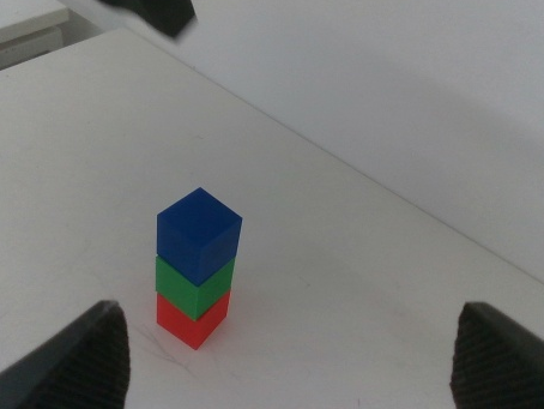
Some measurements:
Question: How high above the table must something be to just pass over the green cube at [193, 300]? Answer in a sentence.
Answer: The top of the green cube at [193, 300] is 99 millimeters above the table.

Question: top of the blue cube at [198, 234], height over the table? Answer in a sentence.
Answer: Measured up from the table, the highest point of the blue cube at [198, 234] is at 155 millimeters.

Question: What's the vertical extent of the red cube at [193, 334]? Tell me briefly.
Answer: The red cube at [193, 334] stands 45 millimeters high.

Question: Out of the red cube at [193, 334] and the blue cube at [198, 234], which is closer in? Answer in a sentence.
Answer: Measured from the camera, the closer of the red cube at [193, 334] and the blue cube at [198, 234] is the blue cube.

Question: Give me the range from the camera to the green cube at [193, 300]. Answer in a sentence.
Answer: The green cube at [193, 300] has a depth from the camera of 467 millimeters.

